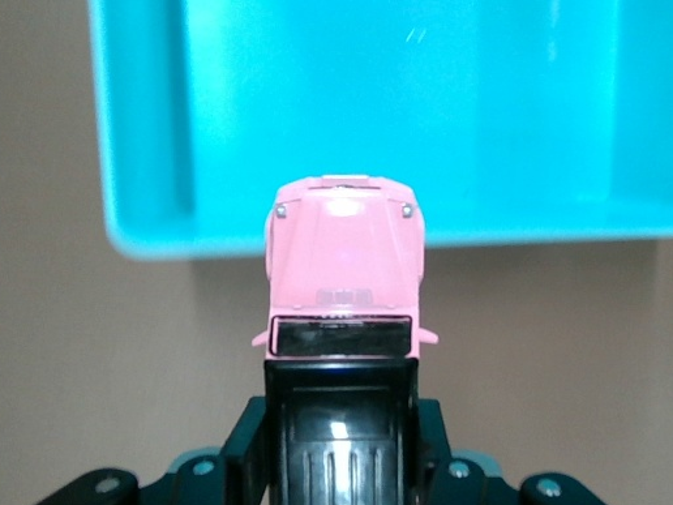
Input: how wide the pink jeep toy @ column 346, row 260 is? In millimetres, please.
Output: 51 mm.
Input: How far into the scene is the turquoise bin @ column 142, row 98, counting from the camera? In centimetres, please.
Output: 23.9 cm.
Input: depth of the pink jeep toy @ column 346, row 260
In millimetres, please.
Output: 162 mm.
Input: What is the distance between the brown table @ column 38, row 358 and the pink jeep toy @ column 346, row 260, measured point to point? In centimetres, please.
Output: 24.8 cm.
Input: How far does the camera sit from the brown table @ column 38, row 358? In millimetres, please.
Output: 302 mm.
